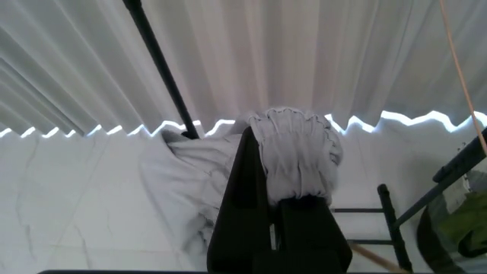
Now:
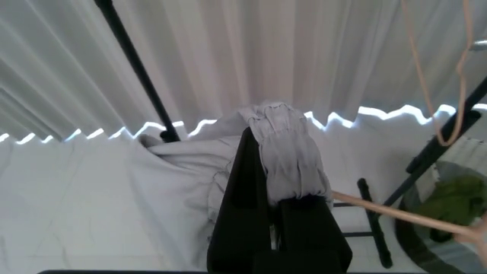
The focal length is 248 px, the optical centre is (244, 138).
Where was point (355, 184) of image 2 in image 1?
[375, 190]
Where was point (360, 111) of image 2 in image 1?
[383, 115]
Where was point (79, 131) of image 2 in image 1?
[100, 127]
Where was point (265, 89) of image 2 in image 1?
[285, 90]
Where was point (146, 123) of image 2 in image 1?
[164, 122]
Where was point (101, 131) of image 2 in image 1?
[120, 128]
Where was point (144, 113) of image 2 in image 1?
[162, 112]
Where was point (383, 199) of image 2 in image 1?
[406, 207]
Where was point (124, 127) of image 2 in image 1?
[142, 125]
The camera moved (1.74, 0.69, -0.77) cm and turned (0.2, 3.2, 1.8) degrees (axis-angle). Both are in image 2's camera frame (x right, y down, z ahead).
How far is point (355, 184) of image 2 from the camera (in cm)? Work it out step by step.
In image 1: (375, 190)
Lens distortion: small
With the camera's turn undone = (375, 190) rotated by (-0.2, -3.2, -1.8) degrees = (359, 186)
Parallax in x = 359 − 355 = 4 px, too small to triangulate
Depth ≈ 127.1 cm
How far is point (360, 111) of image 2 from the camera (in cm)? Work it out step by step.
In image 1: (383, 115)
Lens distortion: small
With the camera's turn undone = (383, 115) rotated by (-0.2, -3.2, -1.8) degrees = (365, 113)
Parallax in x = 365 − 360 = 5 px, too small to triangulate
Depth ≈ 149.8 cm
